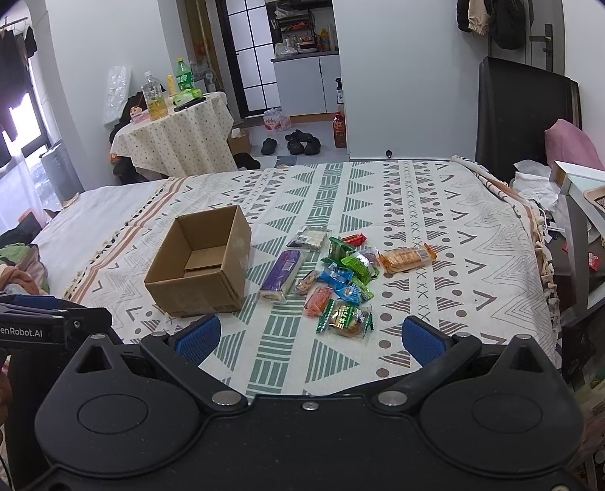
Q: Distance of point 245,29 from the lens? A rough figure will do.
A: 249 cm
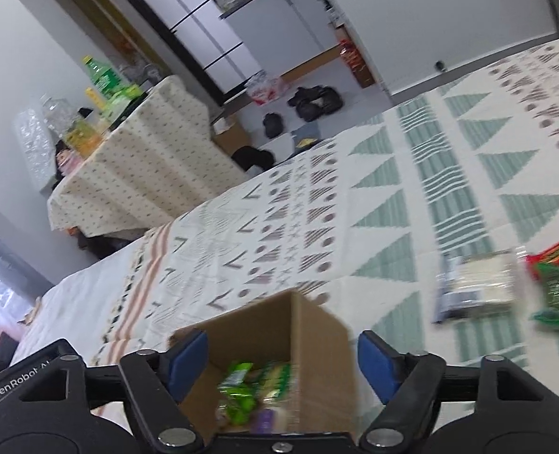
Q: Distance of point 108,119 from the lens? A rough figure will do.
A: 84 cm
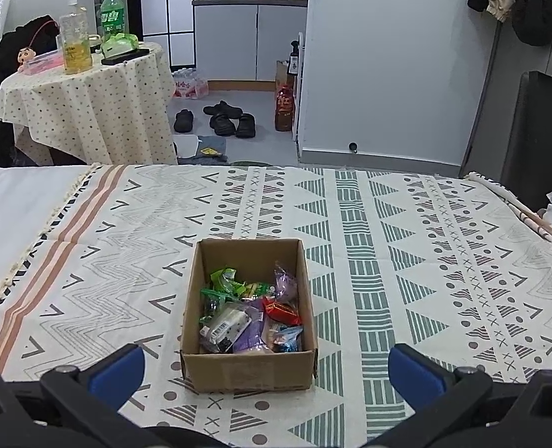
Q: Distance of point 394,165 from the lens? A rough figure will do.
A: 185 cm
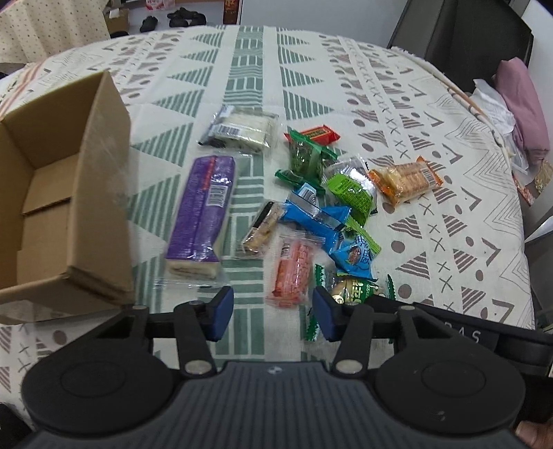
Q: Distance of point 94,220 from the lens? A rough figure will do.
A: 12 cm
